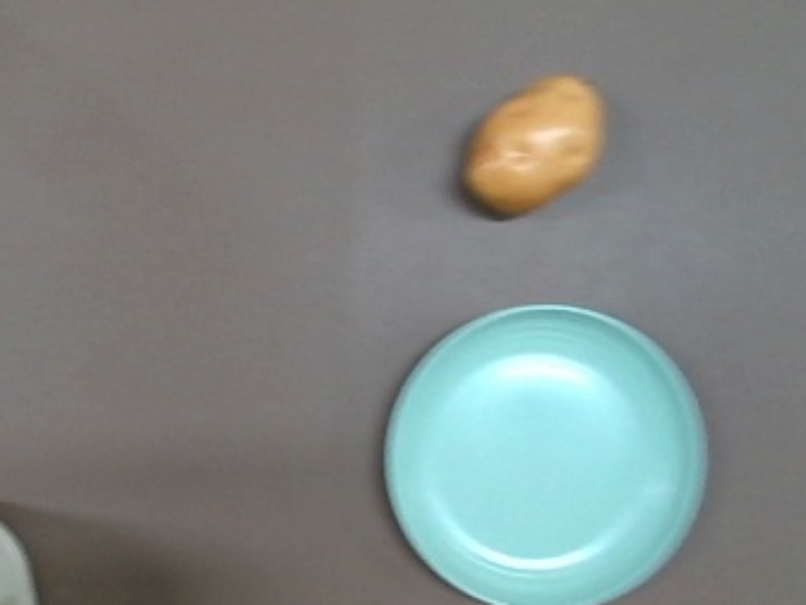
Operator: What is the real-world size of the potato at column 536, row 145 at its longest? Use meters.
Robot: 0.091 m.
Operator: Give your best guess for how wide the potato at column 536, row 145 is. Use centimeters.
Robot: It measures about 6.4 cm.
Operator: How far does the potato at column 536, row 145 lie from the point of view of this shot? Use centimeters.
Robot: Estimated at 54.9 cm.
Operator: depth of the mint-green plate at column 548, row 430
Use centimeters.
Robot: Maybe 60.5 cm.
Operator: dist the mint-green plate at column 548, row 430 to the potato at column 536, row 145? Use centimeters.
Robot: I'd say 18.2 cm.
